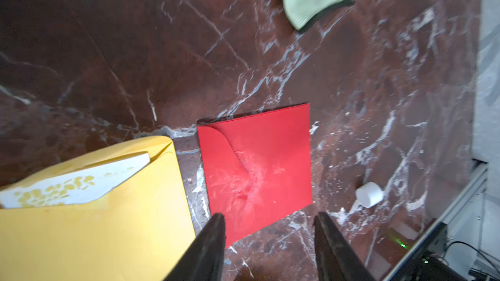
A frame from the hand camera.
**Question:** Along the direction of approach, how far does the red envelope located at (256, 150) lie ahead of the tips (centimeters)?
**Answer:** 8.2 centimeters.

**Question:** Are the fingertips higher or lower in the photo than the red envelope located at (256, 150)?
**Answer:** Lower.

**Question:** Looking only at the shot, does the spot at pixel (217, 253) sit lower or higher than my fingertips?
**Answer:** Lower.

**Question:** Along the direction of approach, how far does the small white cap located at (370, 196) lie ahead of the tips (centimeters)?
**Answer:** 11.0 centimeters.

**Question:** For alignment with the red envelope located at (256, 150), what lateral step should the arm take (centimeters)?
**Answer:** 1.2 centimeters to the left.

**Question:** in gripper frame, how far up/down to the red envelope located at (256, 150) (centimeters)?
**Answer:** 2.1 centimeters down.

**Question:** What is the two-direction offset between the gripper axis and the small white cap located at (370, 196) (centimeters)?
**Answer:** 12.5 centimeters to the right; 10.8 centimeters down.

